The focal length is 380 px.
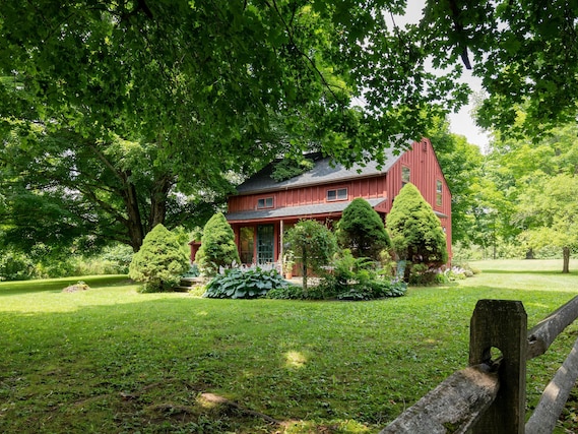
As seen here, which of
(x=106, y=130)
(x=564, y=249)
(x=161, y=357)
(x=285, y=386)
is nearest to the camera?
(x=285, y=386)

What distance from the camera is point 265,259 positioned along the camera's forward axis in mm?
21627

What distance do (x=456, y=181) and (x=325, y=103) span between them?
25.1 m

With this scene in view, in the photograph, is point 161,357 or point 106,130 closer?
point 161,357

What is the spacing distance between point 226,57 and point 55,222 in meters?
20.2

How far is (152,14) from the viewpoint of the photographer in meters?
4.73

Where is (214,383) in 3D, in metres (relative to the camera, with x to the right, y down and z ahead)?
(-0.88, 1.99, 4.54)

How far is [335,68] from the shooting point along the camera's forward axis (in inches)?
282

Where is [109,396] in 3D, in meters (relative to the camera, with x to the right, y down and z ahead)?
(-1.97, 1.97, 4.21)

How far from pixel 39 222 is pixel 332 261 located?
17057 millimetres

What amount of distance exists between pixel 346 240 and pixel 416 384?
1120 cm

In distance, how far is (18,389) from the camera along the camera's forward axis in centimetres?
449

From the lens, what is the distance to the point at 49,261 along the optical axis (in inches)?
999

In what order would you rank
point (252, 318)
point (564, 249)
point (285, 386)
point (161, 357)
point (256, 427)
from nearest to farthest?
1. point (256, 427)
2. point (285, 386)
3. point (161, 357)
4. point (252, 318)
5. point (564, 249)

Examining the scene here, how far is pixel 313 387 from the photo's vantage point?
14.3 feet

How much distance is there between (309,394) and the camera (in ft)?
13.6

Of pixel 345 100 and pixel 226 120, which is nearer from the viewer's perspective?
pixel 226 120

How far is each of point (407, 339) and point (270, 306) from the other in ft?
16.1

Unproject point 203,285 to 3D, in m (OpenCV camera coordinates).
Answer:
(-3.49, 2.80, 15.61)

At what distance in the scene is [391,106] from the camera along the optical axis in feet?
21.7

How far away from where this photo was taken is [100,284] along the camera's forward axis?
68.7ft

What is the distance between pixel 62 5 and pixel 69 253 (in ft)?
78.2

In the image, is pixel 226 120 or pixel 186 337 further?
pixel 186 337
